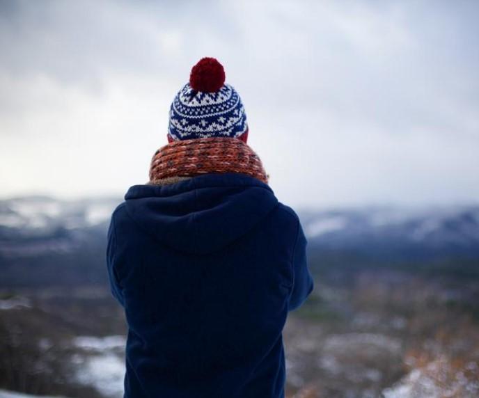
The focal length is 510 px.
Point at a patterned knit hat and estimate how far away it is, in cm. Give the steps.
Location: (207, 106)
Opposite edges: (197, 138), (218, 62)
Span in the image = √((218 - 197)² + (138 - 62)²) = 79 px
Actual span ≈ 20.2 cm
Depth = focal length × actual span / span in the image = 510 × 20.2 / 79 = 130.4 cm
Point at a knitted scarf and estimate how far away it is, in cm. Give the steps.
Location: (205, 159)
Opposite edges: (152, 162), (259, 158)
Span in the image = √((259 - 152)² + (162 - 158)²) = 107 px
Actual span ≈ 26.4 cm
Depth = focal length × actual span / span in the image = 510 × 26.4 / 107 = 125.8 cm
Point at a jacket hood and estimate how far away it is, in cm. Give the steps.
Location: (201, 210)
Opposite edges: (130, 216), (276, 202)
Span in the image = √((276 - 130)² + (216 - 202)²) = 147 px
Actual span ≈ 34.0 cm
Depth = focal length × actual span / span in the image = 510 × 34.0 / 147 = 118.0 cm
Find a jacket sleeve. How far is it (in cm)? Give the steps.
Location: (300, 272)
Opposite edges: (298, 307), (299, 220)
Span in the image = √((299 - 298)² + (307 - 220)²) = 87 px
Actual span ≈ 22.4 cm
Depth = focal length × actual span / span in the image = 510 × 22.4 / 87 = 131.3 cm
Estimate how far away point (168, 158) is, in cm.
128.4
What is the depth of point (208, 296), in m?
1.170
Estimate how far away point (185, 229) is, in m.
1.157
